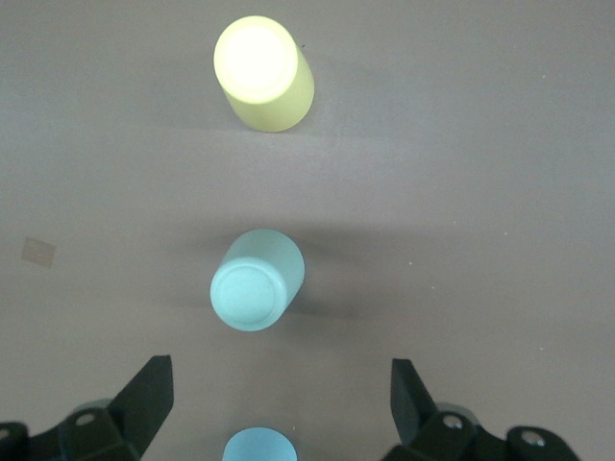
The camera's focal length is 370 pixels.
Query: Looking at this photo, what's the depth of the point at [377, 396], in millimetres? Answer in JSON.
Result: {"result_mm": 365}
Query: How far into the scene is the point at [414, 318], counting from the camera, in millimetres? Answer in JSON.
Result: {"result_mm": 352}
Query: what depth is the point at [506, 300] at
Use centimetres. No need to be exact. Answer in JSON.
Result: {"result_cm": 35}
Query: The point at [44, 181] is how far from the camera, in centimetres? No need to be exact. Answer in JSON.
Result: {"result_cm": 34}
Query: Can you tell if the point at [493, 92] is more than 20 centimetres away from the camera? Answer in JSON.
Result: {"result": true}
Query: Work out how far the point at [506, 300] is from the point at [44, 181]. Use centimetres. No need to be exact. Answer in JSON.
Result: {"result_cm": 45}
